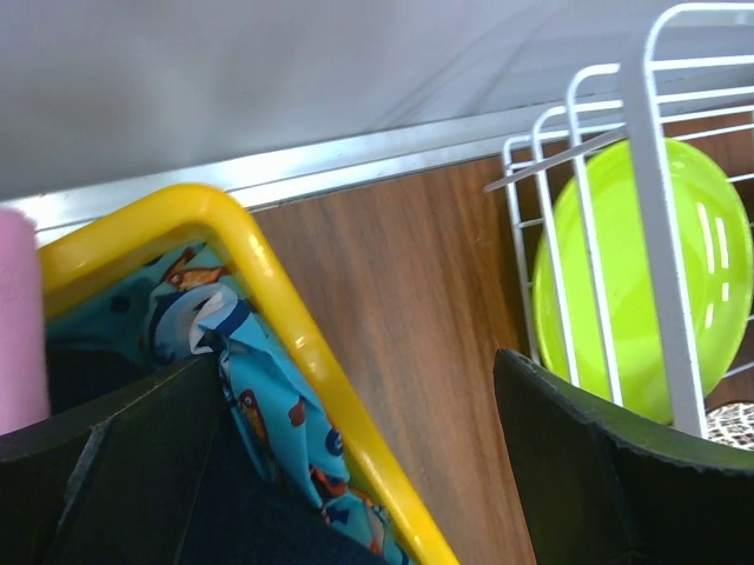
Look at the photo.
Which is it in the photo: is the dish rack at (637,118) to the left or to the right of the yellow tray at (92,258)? right
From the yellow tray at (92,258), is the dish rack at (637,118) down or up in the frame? up
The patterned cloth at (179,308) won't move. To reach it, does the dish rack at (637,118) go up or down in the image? down
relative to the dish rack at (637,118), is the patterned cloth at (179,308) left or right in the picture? left
